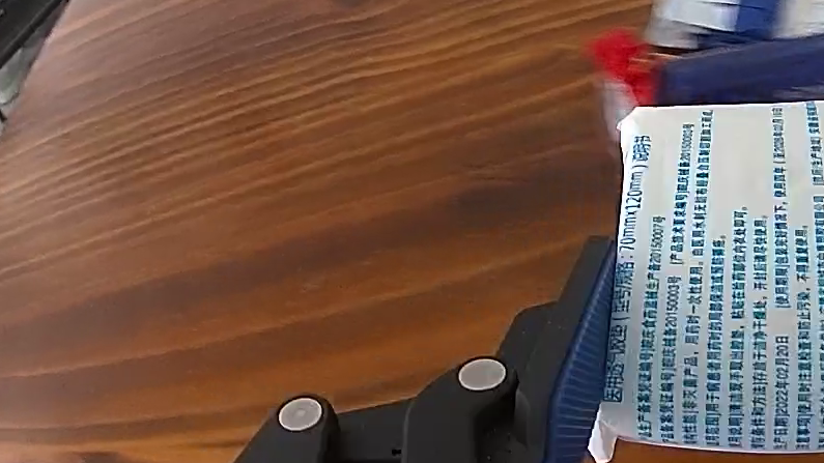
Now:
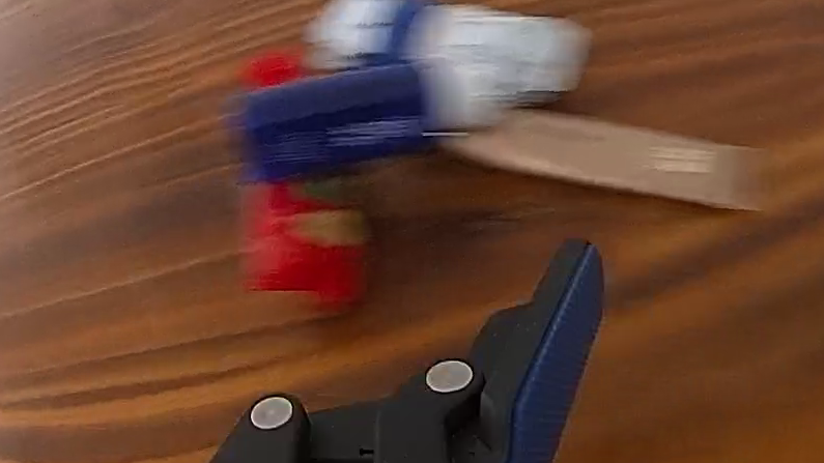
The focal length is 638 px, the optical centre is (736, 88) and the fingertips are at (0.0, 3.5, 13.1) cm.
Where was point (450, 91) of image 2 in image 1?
out of view
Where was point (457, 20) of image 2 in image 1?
[817, 0]
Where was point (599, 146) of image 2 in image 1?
out of view
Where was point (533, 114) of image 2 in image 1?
out of view
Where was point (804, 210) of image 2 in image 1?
out of view
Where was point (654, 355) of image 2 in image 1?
out of view
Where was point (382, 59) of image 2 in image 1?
[749, 35]
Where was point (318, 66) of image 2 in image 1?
[665, 44]
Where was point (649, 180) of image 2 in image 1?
out of view
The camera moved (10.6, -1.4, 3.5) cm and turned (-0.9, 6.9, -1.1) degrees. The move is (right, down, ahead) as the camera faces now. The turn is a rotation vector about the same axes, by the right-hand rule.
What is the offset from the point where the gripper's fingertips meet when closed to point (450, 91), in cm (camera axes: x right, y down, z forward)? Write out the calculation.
Match in image 1: out of view, so can't triangulate
Depth by eye ≈ 18.5 cm
Right of the camera ≈ -8.9 cm
Down from the camera ≈ 0.1 cm
From the fingertips = (right, down, depth) - fingertips = (-8.9, 0.1, 18.5) - (0.0, 3.5, 13.1) = (-8.9, -3.4, 5.4) cm
If I closed now, would that point be between the fingertips? no
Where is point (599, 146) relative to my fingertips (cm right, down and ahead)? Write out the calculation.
Match in image 1: out of view, so can't triangulate
Depth by eye ≈ 21.1 cm
Right of the camera = (x - centre x) × depth / focal length = (599 - 736) × 21.1 / 638 = -4.5 cm
Down from the camera = (y - centre y) × depth / focal length = (146 - 88) × 21.1 / 638 = 1.9 cm
From the fingertips = (right, down, depth) - fingertips = (-4.5, 1.9, 21.1) - (0.0, 3.5, 13.1) = (-4.5, -1.6, 8.0) cm
If I closed now, would that point be between the fingertips? no
